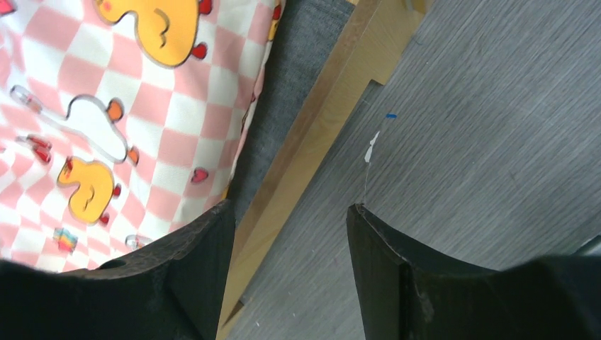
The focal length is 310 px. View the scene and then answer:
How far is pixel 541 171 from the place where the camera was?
0.205 m

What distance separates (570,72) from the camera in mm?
190

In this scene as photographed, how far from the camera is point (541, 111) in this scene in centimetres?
19.9

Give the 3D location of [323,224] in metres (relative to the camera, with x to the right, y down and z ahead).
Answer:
(0.024, 0.046, 0.278)

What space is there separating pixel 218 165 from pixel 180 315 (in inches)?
3.41

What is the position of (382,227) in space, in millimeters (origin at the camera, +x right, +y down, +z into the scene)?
(30, 19, 109)

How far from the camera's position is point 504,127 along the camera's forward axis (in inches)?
8.23

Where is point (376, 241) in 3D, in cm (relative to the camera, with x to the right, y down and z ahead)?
(2.5, 2.1, 9.6)

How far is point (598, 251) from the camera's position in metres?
0.200

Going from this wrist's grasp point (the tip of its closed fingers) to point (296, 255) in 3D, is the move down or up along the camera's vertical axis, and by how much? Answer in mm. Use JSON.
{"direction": "down", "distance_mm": 61}

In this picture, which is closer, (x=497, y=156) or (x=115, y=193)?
(x=115, y=193)

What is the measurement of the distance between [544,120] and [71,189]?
12.08 inches

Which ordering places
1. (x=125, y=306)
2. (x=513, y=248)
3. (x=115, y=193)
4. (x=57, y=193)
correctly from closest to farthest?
(x=125, y=306) → (x=115, y=193) → (x=57, y=193) → (x=513, y=248)

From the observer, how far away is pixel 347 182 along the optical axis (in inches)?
10.31

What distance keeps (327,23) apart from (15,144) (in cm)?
21.2

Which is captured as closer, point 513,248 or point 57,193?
point 57,193

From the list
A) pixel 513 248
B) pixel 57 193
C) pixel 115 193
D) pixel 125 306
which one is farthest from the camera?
pixel 513 248

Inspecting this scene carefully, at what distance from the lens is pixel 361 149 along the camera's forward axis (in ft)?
0.827

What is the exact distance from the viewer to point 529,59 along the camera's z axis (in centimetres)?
19.7

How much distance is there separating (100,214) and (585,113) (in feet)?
0.999

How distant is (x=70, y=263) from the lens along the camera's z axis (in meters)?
0.214

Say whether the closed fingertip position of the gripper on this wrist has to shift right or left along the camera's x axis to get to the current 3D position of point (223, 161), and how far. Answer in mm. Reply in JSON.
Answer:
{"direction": "left", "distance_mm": 34}

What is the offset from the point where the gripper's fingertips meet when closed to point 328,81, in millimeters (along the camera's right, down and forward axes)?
(19, -64, 1)

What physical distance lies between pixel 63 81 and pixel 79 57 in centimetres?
1.4

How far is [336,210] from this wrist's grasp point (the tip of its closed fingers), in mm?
128

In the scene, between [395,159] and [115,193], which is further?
[395,159]

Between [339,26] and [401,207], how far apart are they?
14.8 cm
